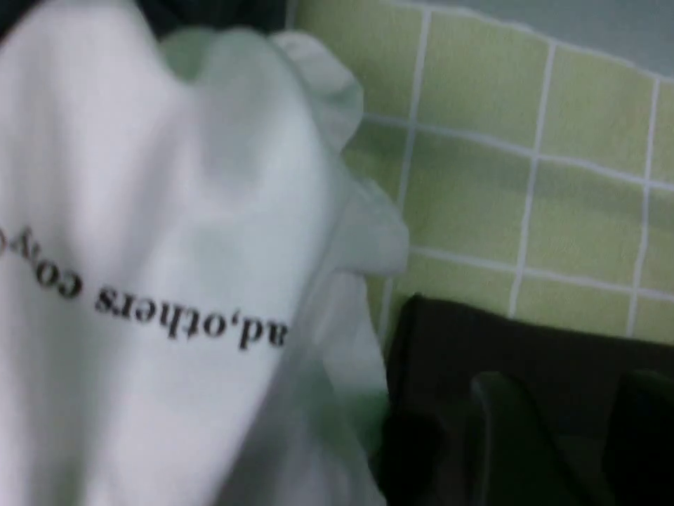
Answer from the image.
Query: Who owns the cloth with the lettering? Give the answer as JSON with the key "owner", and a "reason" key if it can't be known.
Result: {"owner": null, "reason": "The photo does not show who owns the cloth, so I can't tell."}
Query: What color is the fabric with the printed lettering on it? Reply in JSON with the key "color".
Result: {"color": "white"}
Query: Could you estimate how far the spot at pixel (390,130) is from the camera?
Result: 20.7 centimetres
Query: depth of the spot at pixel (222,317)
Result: 9.5 centimetres
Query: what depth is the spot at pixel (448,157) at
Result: 21.2 centimetres
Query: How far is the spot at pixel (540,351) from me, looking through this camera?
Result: 21.3 centimetres
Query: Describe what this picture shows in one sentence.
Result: A crumpled white cloth with upside-down black lettering lies beside a dark cloth on a green surface with a grid of white lines.
